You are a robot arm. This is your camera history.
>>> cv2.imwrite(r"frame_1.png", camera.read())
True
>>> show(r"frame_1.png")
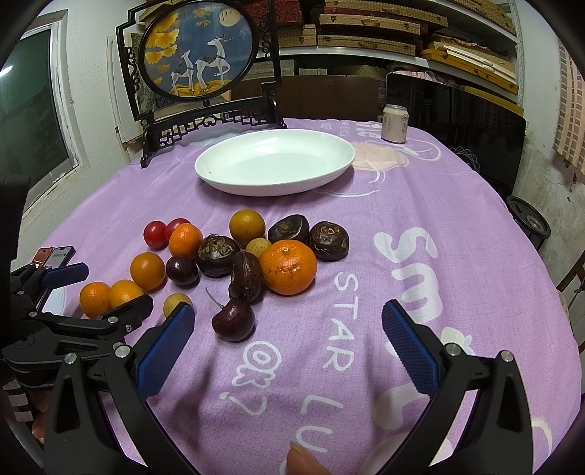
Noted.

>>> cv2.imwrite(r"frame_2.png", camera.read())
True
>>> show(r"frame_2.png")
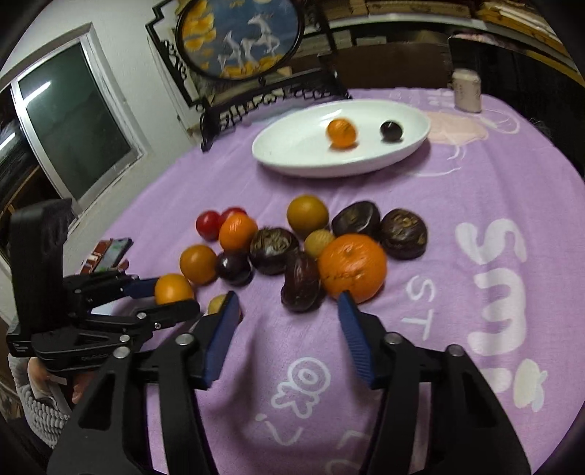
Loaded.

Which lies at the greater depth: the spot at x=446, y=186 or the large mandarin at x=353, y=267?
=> the spot at x=446, y=186
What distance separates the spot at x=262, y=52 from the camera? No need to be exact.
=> 0.39 m
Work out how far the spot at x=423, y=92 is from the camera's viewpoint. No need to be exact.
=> 0.41 m
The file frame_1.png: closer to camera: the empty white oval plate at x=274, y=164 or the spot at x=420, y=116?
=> the empty white oval plate at x=274, y=164
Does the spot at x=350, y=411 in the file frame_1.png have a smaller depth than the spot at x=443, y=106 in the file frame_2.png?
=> yes
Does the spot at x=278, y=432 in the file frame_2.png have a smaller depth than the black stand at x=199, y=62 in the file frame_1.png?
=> yes
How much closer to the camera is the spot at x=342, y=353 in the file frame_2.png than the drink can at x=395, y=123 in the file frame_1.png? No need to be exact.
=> 0.31 m
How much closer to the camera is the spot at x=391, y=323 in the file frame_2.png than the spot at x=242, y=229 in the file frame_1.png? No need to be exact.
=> 0.09 m
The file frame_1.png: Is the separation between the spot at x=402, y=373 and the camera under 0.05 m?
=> no
